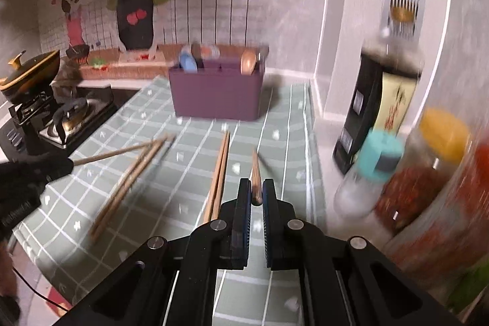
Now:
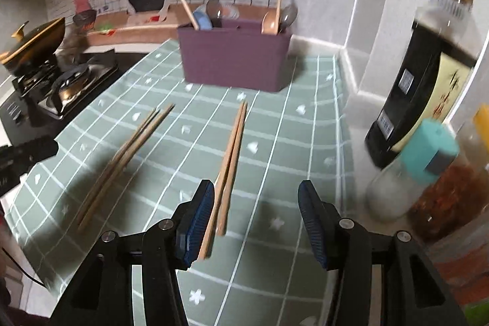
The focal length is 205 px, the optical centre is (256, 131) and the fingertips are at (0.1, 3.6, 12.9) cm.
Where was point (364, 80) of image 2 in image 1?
[327, 103]
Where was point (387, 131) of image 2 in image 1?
[348, 144]
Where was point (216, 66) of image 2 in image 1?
[202, 102]
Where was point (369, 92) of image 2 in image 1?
[332, 112]
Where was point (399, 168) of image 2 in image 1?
[355, 172]
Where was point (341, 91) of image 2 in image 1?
[310, 114]
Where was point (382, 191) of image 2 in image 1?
[346, 194]
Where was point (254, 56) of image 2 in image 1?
[234, 92]
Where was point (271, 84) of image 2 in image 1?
[250, 114]
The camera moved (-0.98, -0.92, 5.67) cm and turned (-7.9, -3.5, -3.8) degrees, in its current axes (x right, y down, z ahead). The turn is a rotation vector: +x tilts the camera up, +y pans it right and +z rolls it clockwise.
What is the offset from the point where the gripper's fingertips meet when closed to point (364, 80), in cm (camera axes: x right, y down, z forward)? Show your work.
Match in image 1: (327, 103)
Lens distortion: too large to triangulate
Depth by eye ≈ 26.3 cm
Right of the camera ≈ 15.7 cm
Down from the camera ≈ -7.4 cm
From the fingertips = (right, down, depth) - fingertips = (15.7, -7.4, 26.3) - (0.1, 3.6, 12.9) = (15.6, -11.0, 13.4) cm
Between the fingers? no
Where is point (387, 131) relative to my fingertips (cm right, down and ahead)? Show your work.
Match in image 1: (348, 144)
Lens distortion: too large to triangulate
Depth by eye ≈ 21.9 cm
Right of the camera ≈ 16.4 cm
Down from the camera ≈ 0.1 cm
From the fingertips = (right, down, depth) - fingertips = (16.4, 0.1, 21.9) - (0.1, 3.6, 12.9) = (16.3, -3.5, 9.0) cm
Between the fingers? no
